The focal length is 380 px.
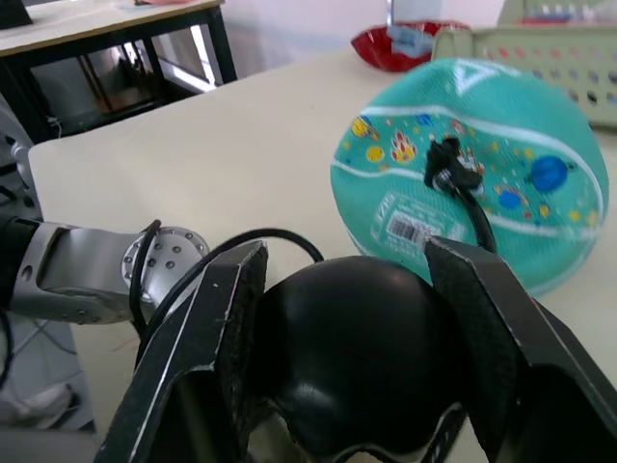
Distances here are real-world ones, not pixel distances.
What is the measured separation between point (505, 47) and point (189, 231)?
1.402ft

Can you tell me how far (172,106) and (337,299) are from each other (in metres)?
0.741

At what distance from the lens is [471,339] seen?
2.80 inches

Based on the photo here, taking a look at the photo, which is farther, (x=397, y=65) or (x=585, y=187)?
(x=397, y=65)

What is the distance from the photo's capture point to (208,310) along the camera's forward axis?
65 millimetres

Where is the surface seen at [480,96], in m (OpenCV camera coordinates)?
(0.104, -0.077, 0.224)

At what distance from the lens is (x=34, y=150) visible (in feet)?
2.090

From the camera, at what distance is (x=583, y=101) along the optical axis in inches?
16.62

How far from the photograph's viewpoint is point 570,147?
0.657 feet

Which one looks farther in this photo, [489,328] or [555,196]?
[555,196]

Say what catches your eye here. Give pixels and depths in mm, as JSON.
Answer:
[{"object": "fitting", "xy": [450, 167], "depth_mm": 214}, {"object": "rounded black handle", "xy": [352, 358], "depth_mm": 67}]

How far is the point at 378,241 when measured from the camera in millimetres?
247

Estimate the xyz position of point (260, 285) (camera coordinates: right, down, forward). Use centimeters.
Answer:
(-1.1, 1.4, 8.8)

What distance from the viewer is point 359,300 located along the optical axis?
7.5cm

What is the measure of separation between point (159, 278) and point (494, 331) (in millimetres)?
217

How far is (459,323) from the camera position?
0.077 m

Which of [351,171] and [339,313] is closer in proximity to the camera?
[339,313]

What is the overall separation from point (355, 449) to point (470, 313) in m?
0.032
